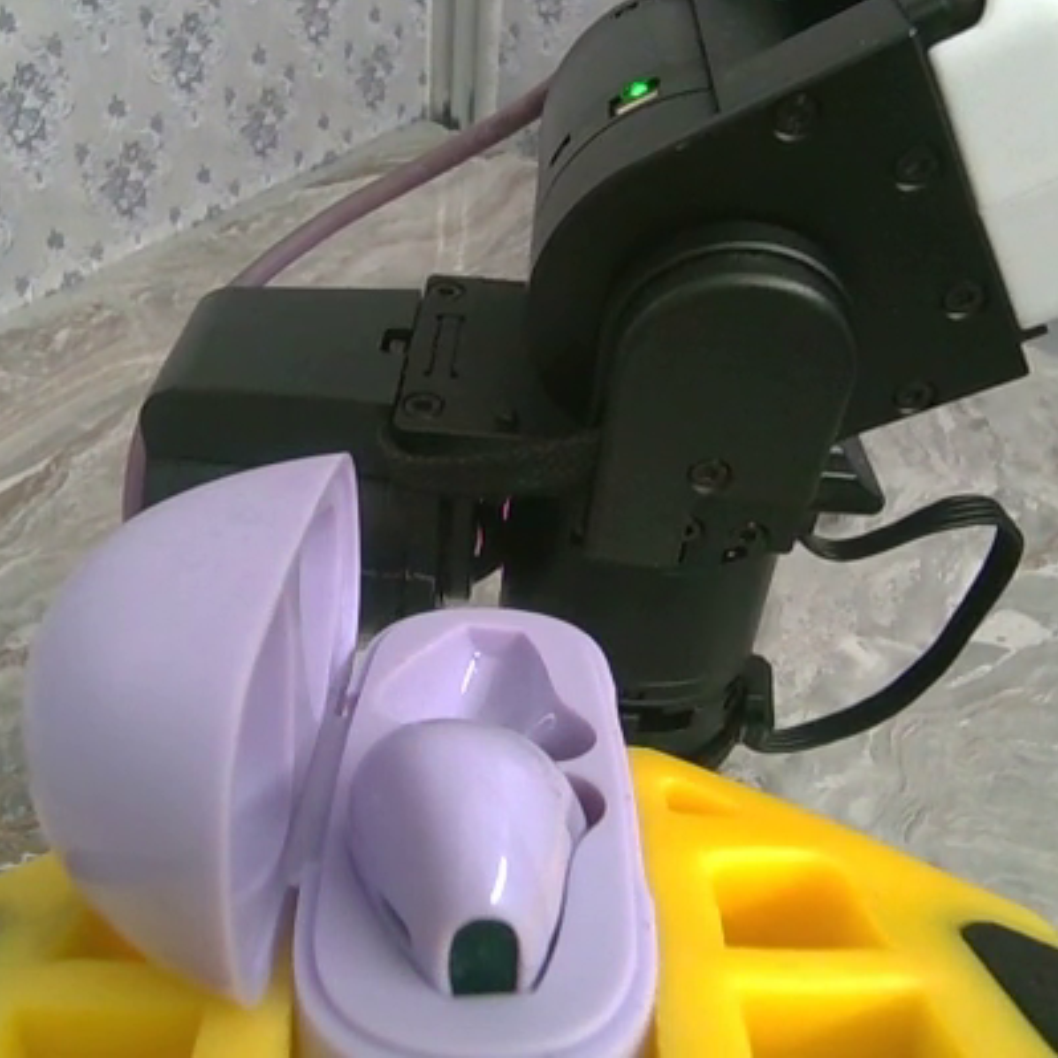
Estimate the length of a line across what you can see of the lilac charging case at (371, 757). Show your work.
True span ≈ 3.7 cm
Endpoints: (27, 757), (627, 757)
Apparent span = 627 - 27 = 600 px
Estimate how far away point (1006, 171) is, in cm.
13.1
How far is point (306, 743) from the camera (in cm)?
6.7
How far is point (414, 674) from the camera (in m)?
0.074
